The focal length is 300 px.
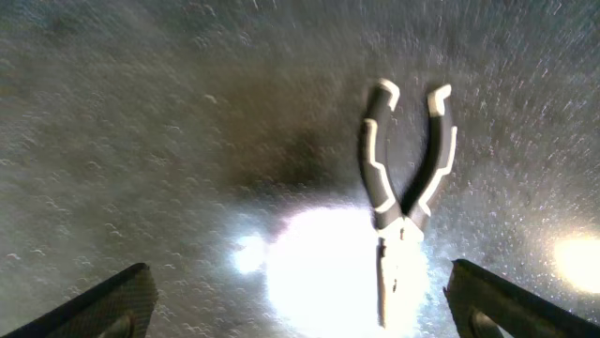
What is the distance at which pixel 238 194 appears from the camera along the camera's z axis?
203 mm

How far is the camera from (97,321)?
0.076m

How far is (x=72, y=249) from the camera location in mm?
203

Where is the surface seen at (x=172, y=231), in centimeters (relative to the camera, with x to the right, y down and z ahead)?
(-8.2, 4.1, 20.4)

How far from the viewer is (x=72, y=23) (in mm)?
196

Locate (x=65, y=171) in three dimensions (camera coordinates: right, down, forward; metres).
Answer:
(-0.152, 0.001, 0.201)

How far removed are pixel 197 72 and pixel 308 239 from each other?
0.133 metres

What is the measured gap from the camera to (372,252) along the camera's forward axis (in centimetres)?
20.6

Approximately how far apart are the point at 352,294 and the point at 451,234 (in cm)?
7.9

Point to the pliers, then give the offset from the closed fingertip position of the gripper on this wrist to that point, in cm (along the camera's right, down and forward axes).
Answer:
[382,186], offset (5.8, -2.5, 10.5)

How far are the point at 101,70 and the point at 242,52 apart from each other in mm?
93

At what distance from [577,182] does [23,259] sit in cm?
37.9

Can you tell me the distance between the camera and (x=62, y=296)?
204mm

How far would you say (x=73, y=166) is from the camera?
0.201 m

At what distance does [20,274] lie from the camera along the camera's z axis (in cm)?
20.3
